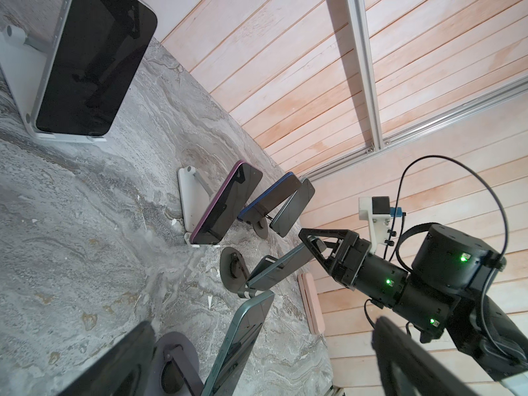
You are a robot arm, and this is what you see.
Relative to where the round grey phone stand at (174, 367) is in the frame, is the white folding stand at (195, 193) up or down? up
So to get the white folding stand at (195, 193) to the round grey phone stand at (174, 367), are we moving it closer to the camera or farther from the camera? closer
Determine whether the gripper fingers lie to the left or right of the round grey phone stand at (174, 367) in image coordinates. right
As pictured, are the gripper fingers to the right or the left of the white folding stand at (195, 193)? right
